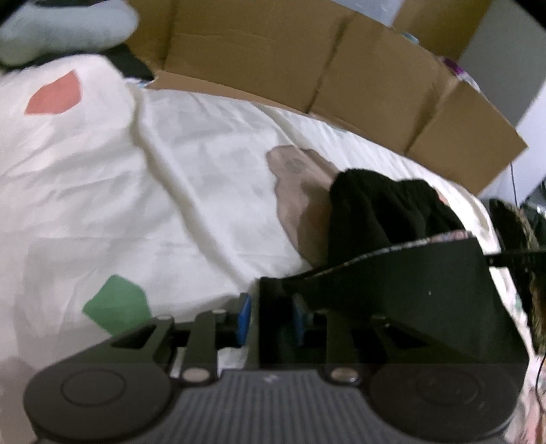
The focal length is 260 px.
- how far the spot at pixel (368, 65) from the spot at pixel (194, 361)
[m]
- 0.454m
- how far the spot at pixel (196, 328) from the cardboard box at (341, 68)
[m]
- 0.432m
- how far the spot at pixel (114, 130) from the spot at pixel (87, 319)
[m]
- 0.168m
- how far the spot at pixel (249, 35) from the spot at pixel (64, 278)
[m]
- 0.425m
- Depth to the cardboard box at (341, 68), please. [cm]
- 34.6cm
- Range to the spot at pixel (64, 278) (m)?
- 0.111m
